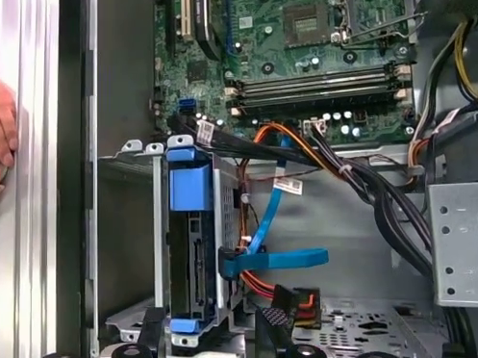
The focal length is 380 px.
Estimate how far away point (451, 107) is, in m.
0.326
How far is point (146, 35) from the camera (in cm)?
39.1
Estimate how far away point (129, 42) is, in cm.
33.9
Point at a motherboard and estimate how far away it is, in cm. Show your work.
Position in the image: (287, 33)
Edges: (156, 41), (412, 45)
Span in the image = sqrt((412 - 156)^2 + (45 - 41)^2) = 256 px
Real span: about 24.9 cm
Depth = focal length * real span / span in the image = 380 * 24.9 / 256 = 37.0 cm
